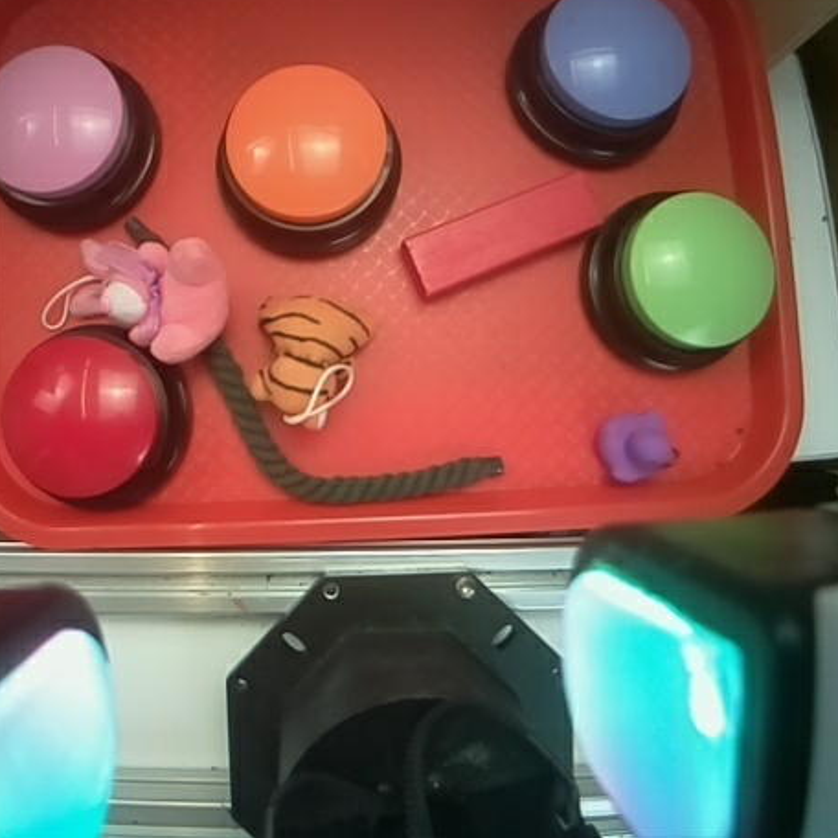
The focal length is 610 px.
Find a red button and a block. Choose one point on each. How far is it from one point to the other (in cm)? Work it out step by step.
Red button: pixel (85, 418), depth ≈ 25.3 cm
Block: pixel (500, 236), depth ≈ 28.5 cm
Gap across the image ≈ 20.2 cm
Depth gap = 28.5 - 25.3 = 3.2 cm
Straight-line distance = √(gap across the image² + depth gap²) = √(20.2² + 3.2²) = 20.5 cm
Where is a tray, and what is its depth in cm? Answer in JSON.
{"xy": [520, 379], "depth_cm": 29.4}
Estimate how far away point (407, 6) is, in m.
0.302
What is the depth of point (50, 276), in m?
0.290
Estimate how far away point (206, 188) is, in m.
0.293
